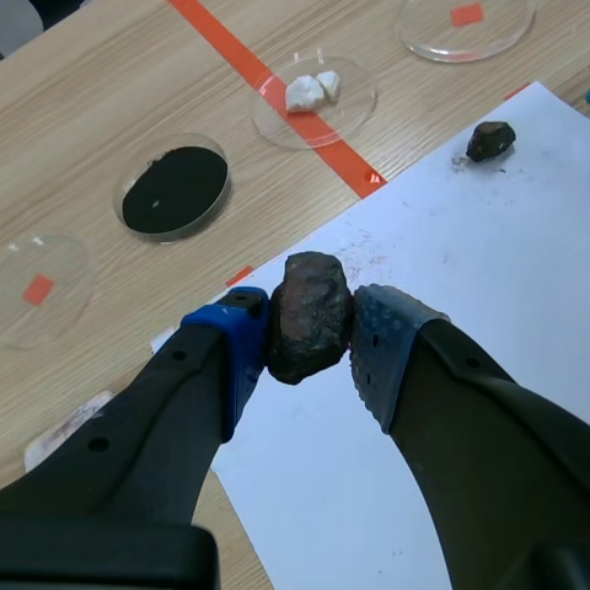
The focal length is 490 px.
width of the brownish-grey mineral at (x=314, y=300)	2.2 centimetres.
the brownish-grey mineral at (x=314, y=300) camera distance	12.3 centimetres.
